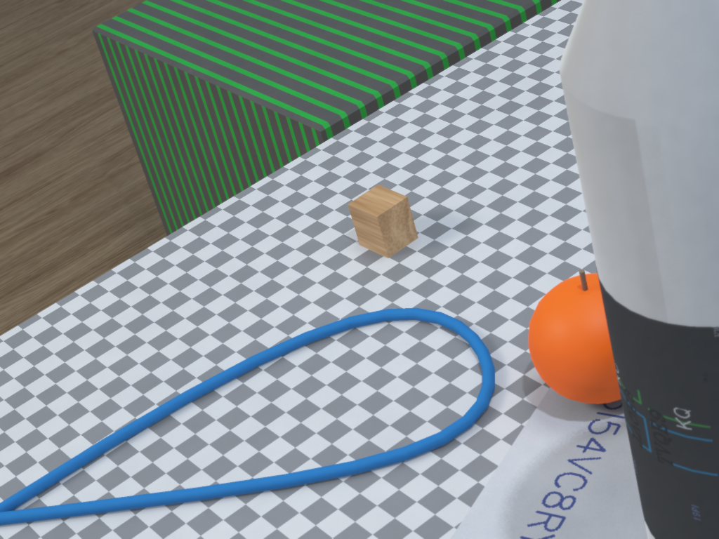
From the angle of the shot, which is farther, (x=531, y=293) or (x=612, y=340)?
(x=531, y=293)

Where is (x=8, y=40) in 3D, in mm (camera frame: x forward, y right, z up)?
(3205, -706, 461)

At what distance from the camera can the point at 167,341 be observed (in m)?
0.858

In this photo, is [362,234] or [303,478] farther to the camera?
[362,234]

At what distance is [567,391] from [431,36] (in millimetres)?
1144

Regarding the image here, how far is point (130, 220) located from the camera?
2483 mm

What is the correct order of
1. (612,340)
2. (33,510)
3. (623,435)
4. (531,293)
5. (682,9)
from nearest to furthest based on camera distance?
(682,9)
(612,340)
(623,435)
(33,510)
(531,293)

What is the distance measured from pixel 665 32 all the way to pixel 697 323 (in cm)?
10.0

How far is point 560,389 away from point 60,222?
6.258 ft

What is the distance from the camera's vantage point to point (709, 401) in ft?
1.733

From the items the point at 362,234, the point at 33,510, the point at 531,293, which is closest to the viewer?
the point at 33,510

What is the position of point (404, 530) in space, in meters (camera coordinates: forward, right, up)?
(0.694, 0.019, -0.114)

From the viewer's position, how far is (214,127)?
1.918 metres

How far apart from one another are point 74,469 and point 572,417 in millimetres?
245

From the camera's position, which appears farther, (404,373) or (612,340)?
(404,373)

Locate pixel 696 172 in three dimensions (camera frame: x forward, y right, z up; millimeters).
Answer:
(477, 101, 29)

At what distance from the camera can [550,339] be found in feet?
2.318

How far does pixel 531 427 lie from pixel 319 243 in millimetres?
219

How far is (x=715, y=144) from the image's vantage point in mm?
470

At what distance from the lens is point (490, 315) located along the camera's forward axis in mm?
808

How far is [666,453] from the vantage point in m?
0.556

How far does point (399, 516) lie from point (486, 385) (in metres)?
0.085

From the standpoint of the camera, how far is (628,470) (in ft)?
2.267
